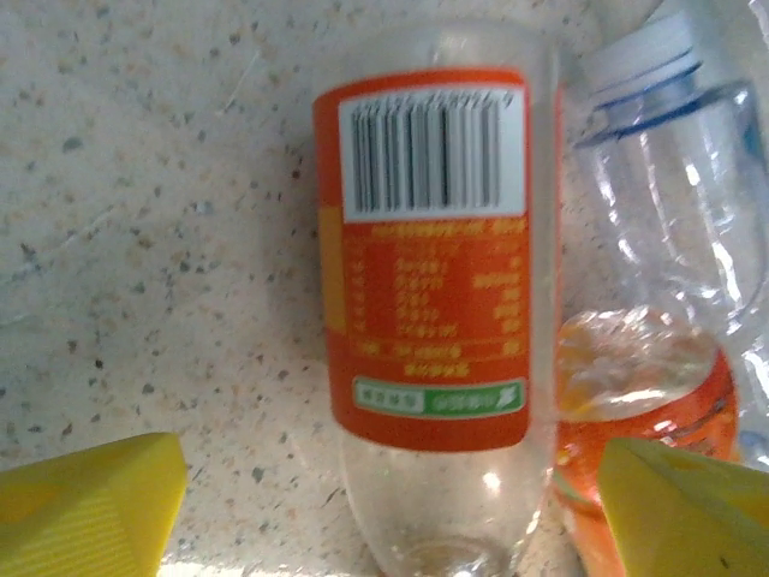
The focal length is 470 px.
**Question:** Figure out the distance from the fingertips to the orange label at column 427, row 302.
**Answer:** about 3.2 cm

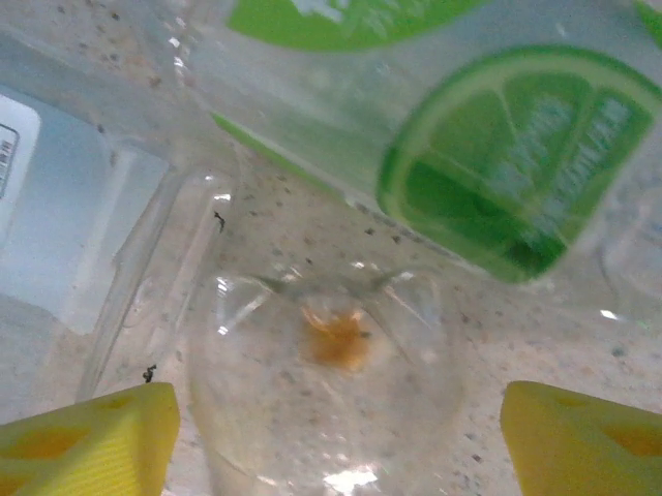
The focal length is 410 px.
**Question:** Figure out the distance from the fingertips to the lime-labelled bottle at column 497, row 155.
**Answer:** about 6.3 cm

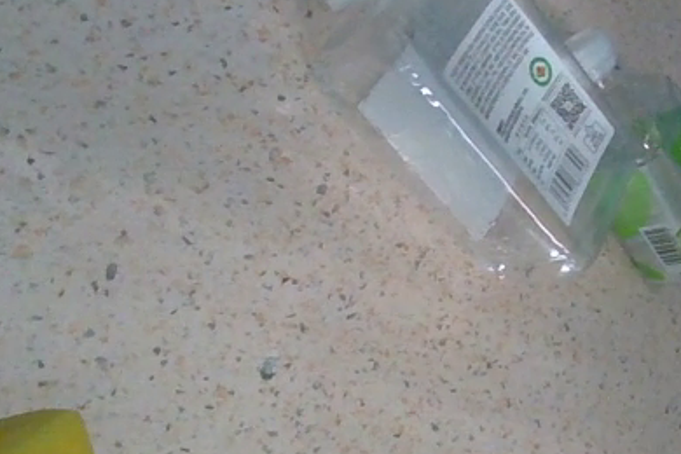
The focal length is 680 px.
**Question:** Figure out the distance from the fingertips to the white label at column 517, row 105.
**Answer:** about 20.1 cm

